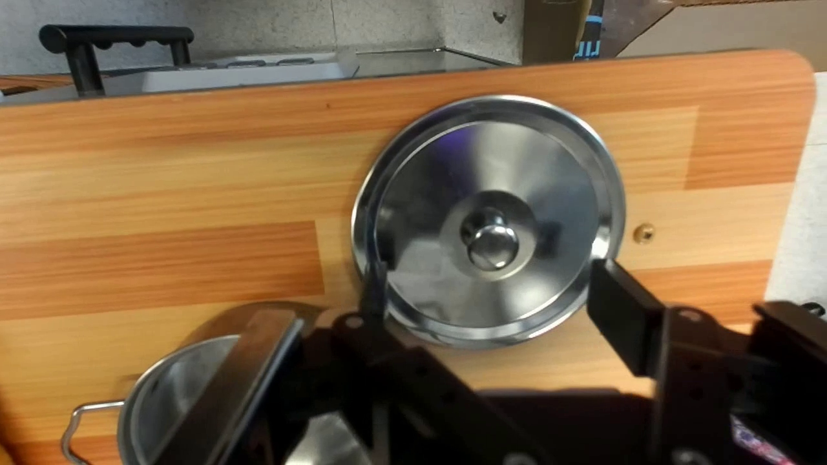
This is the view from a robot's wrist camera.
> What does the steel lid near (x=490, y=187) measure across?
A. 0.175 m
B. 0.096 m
B
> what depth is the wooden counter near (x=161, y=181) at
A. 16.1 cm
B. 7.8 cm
A
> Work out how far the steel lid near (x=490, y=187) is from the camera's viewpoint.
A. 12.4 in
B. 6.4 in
B
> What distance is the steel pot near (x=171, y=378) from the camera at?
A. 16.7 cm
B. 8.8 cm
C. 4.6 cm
A
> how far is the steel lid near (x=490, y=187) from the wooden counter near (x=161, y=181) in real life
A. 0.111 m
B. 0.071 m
A
